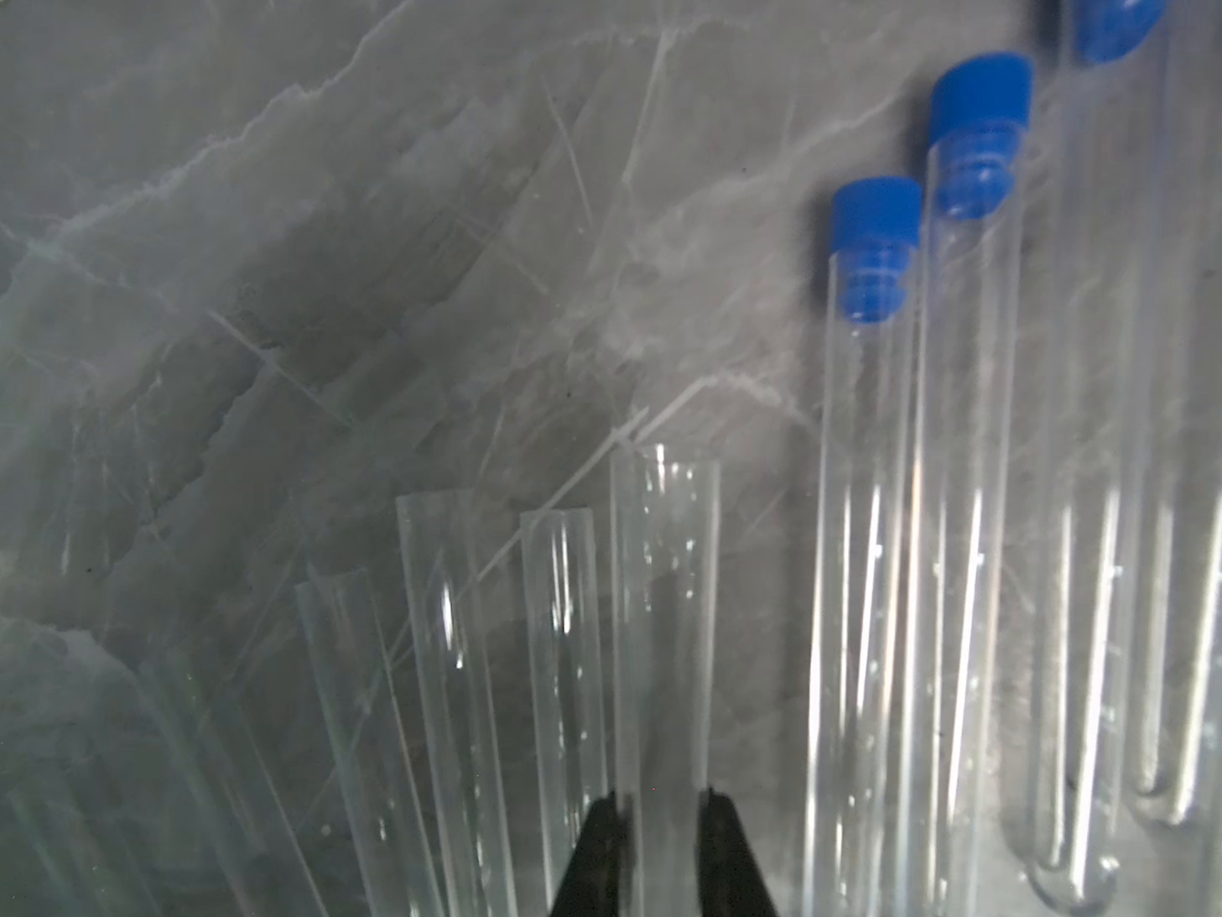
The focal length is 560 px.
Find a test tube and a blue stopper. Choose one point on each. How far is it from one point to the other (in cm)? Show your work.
Test tube: at (875, 274), depth ≈ 10.4 cm
Blue stopper: at (980, 102), depth ≈ 9.3 cm
Offset across the image ≈ 2.7 cm
Depth offset = 10.4 - 9.3 = 1.1 cm
Distance = sqrt(offset across the image^2 + depth offset^2) = sqrt(2.7^2 + 1.1^2) = 2.9 cm
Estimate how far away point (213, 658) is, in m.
0.150
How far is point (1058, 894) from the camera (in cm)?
10.8
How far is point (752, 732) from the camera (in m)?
0.119
